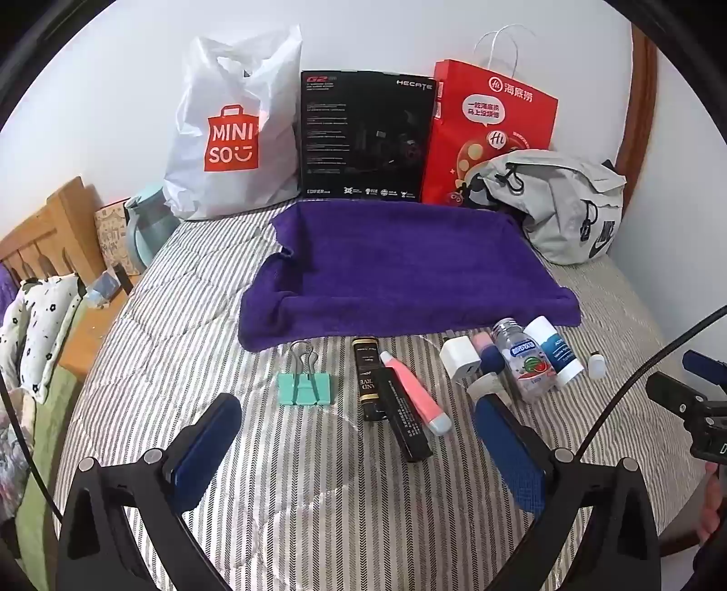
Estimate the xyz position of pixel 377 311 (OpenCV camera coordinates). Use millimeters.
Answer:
(17, -4, 246)

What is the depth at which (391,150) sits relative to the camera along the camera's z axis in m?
0.396

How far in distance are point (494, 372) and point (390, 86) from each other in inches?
16.20

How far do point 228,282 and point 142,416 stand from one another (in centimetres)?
18.7

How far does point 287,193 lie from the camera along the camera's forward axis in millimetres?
438

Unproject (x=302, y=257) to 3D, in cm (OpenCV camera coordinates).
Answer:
(-6.6, -6.9, 32.1)

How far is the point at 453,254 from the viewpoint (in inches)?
14.08

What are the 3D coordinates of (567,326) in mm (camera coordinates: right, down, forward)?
(265, 14, 282)

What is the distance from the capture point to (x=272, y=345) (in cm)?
24.9

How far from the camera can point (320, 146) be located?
389mm

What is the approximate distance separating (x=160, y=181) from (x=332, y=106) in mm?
354

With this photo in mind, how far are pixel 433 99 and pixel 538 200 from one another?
0.224m

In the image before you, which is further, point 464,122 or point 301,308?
point 464,122

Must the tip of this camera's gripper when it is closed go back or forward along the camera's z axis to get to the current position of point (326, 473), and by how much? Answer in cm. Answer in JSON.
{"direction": "forward", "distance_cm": 4.5}

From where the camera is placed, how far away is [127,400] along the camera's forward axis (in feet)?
0.633

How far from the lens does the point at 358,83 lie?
1.019 feet

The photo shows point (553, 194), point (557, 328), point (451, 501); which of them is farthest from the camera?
point (553, 194)

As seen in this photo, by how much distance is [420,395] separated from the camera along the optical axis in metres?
0.211

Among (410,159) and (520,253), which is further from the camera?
(410,159)

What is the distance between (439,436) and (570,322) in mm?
235

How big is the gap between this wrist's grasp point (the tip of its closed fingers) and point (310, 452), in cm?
9.3

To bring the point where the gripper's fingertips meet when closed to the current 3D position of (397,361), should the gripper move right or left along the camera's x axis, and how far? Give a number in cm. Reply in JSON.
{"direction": "right", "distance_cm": 3.3}

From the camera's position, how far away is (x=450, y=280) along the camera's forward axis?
31.9 centimetres

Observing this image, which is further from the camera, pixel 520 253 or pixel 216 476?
pixel 520 253

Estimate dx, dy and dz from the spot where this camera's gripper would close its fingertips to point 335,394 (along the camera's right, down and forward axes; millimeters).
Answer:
(-19, 30, 92)

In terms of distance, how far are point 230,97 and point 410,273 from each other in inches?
14.02

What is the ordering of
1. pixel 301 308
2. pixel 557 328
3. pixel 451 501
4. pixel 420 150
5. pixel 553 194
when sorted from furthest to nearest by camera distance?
pixel 420 150
pixel 553 194
pixel 557 328
pixel 301 308
pixel 451 501
